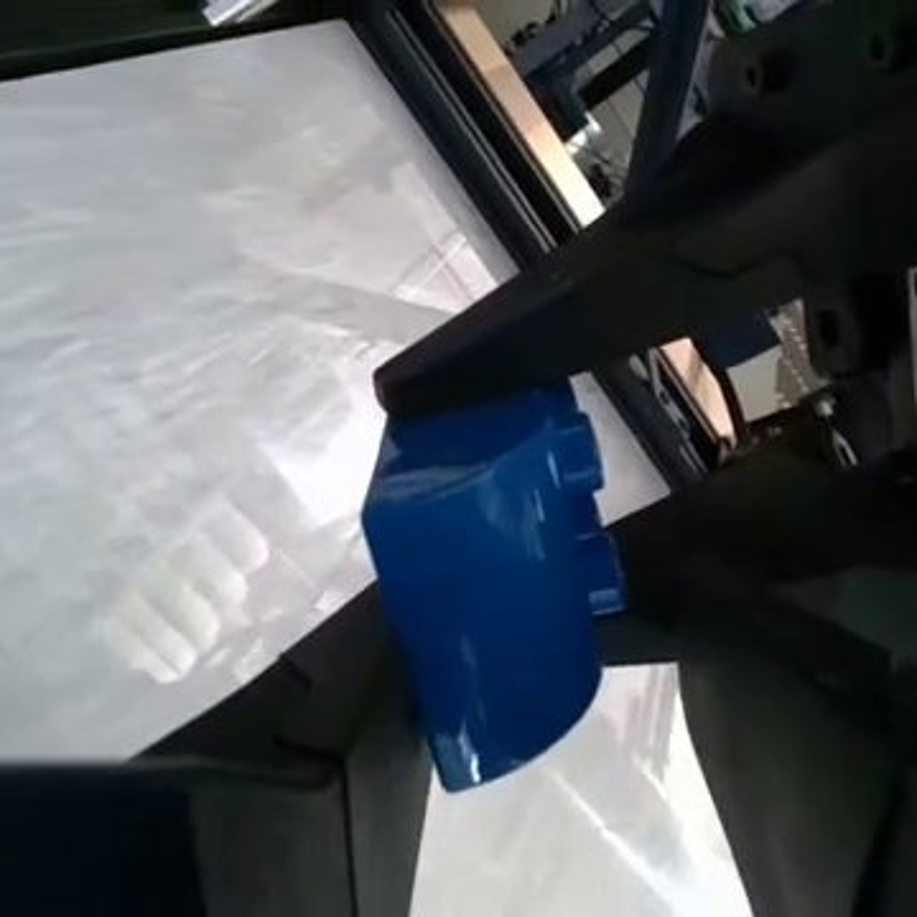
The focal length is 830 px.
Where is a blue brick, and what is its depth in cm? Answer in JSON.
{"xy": [492, 587], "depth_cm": 9.0}
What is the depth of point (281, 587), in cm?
24.0
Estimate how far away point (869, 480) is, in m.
0.133
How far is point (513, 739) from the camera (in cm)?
9.3
